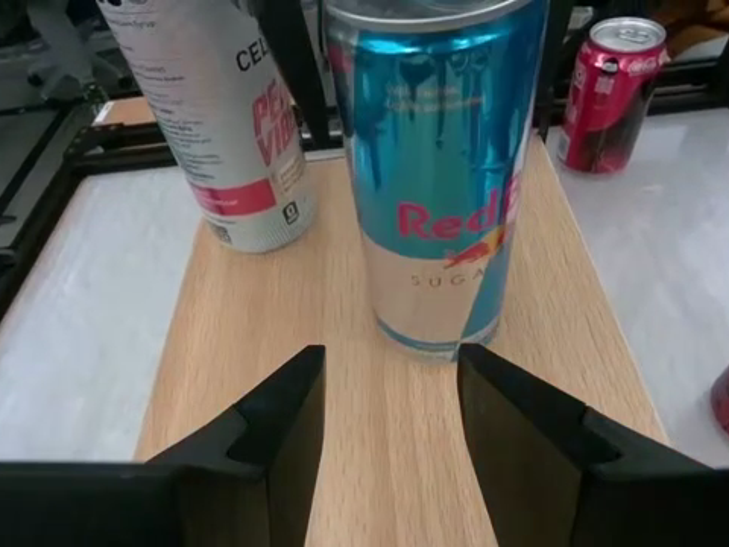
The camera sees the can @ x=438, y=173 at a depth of 0.127 m.
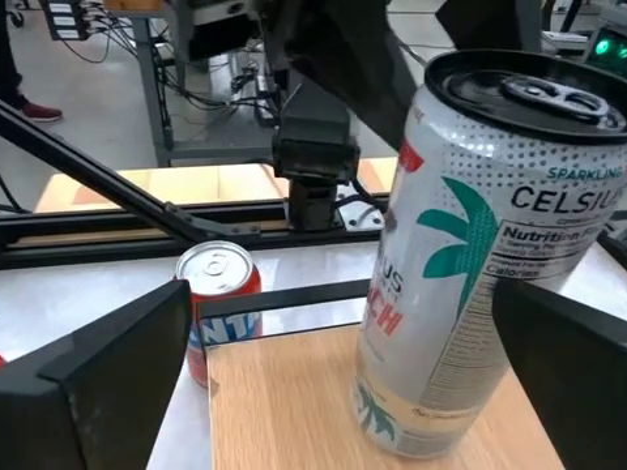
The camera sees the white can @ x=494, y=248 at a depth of 0.108 m.
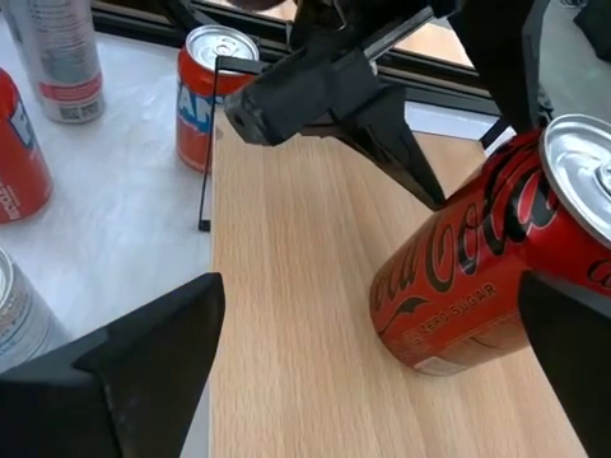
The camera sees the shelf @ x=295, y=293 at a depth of 0.205 m.
